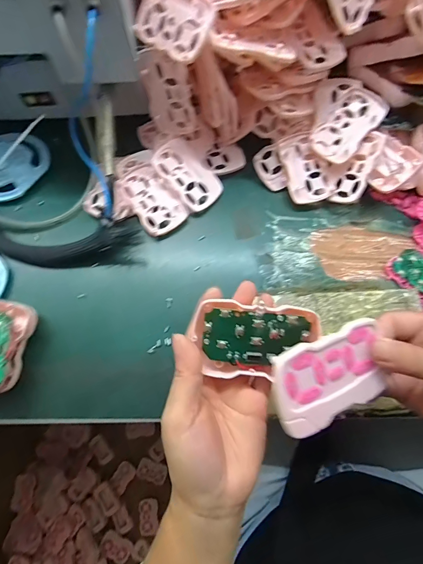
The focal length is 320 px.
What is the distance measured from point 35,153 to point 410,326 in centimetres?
46.3

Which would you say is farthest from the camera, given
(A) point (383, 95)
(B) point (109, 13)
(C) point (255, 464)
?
(A) point (383, 95)

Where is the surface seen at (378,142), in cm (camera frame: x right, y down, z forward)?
(19.8, -16.5, 37.5)

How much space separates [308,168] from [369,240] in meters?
0.119

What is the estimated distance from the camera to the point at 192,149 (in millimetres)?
402

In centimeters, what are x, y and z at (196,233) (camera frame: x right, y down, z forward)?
(-1.9, -6.0, 39.6)

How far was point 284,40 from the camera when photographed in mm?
329

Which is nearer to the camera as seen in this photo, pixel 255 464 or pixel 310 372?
pixel 310 372

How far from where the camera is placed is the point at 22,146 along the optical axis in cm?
41.3

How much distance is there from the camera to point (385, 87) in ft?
1.222

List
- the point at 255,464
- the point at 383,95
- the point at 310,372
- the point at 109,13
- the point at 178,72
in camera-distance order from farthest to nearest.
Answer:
the point at 383,95 → the point at 178,72 → the point at 109,13 → the point at 255,464 → the point at 310,372

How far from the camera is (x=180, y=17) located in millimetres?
303

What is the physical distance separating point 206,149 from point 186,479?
36.8 cm

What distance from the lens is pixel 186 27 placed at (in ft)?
0.986

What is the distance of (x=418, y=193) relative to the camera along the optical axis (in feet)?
1.322

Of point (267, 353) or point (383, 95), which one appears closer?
point (267, 353)

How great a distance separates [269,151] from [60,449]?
100.3cm

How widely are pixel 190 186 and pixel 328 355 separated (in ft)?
0.895

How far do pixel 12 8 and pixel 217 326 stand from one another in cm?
32.9

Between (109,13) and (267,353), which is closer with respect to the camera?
(267,353)

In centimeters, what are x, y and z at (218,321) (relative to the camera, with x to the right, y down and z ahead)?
(0.5, 2.8, 22.1)

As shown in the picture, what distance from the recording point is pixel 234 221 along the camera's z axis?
40.1cm

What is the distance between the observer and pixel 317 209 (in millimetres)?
407
